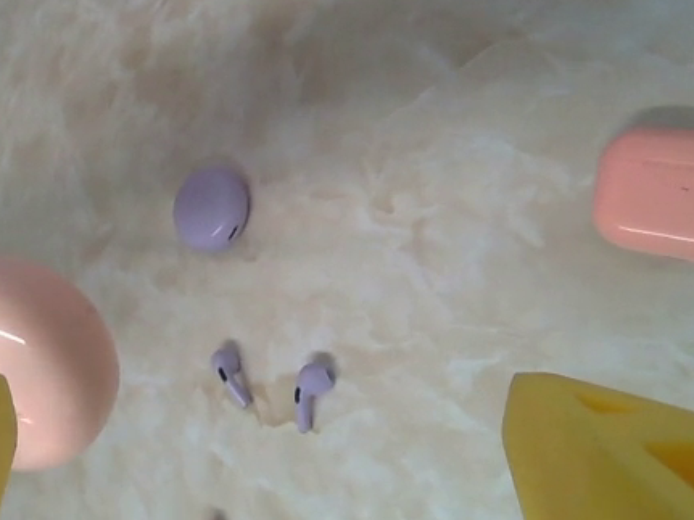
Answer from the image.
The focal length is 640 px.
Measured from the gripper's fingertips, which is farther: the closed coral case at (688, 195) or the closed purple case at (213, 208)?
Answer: closed purple case
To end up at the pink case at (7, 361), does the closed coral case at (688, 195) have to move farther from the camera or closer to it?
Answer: closer
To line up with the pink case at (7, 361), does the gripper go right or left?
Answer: left
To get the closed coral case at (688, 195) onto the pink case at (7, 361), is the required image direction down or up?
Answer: down
